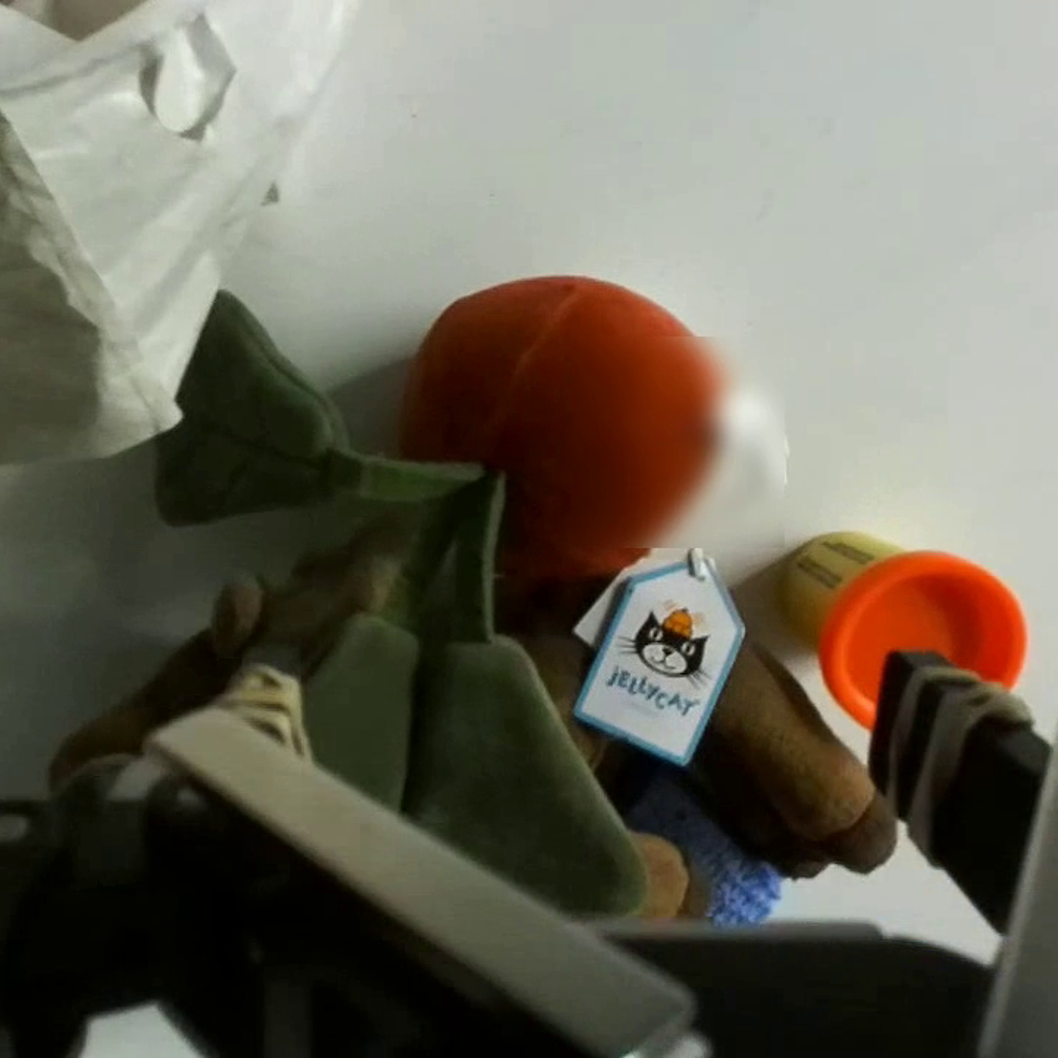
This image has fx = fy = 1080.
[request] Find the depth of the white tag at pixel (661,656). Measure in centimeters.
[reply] 28.7 cm
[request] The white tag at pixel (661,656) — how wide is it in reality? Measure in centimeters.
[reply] 4.1 cm
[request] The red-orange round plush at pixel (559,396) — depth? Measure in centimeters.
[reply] 25.4 cm
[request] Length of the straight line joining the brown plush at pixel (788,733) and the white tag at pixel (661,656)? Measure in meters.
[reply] 0.044 m
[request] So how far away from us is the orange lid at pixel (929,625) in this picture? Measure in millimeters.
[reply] 286 mm
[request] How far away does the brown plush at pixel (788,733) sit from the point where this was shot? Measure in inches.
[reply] 11.6 in
